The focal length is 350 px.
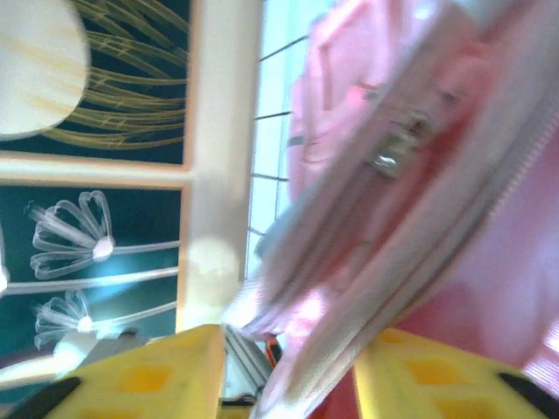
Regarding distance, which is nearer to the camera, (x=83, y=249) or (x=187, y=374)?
(x=187, y=374)

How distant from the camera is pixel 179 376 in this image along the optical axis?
64mm

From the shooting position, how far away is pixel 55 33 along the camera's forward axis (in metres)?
0.523

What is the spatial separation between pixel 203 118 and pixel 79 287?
376 millimetres

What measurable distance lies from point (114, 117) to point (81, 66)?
0.289ft

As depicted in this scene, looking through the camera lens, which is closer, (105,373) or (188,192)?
(105,373)

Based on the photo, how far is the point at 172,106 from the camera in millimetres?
617

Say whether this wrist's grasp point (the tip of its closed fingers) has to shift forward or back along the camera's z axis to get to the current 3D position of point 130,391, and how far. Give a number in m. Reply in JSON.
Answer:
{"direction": "back", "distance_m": 0.030}

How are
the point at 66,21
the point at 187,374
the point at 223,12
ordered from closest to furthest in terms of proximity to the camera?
the point at 187,374, the point at 66,21, the point at 223,12

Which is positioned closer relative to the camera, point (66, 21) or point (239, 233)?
point (66, 21)

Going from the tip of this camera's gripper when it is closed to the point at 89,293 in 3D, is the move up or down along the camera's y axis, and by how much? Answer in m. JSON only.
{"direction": "down", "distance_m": 0.111}

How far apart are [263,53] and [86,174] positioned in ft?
1.199

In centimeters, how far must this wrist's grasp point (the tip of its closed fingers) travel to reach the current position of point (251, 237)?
54.3

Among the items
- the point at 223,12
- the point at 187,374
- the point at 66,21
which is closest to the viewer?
the point at 187,374

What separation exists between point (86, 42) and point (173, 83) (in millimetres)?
142

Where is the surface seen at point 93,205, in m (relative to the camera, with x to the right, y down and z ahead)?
(-0.322, -0.013, 0.592)

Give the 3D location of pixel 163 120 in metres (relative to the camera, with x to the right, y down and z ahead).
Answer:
(-0.207, -0.165, 0.616)

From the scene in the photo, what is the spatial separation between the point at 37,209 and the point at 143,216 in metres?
0.163

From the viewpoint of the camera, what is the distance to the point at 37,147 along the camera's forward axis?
1.775ft

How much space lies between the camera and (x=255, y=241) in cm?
61.8

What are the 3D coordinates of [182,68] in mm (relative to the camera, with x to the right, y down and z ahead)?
(-172, -258, 612)

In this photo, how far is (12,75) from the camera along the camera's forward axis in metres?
0.511

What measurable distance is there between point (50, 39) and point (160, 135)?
0.209m

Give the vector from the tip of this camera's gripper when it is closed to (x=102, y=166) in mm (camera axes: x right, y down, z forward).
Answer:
(-304, -115, 494)

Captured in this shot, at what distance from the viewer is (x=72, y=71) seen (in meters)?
0.542

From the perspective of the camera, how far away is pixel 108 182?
23.49 inches

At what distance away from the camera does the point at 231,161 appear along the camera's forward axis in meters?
0.681
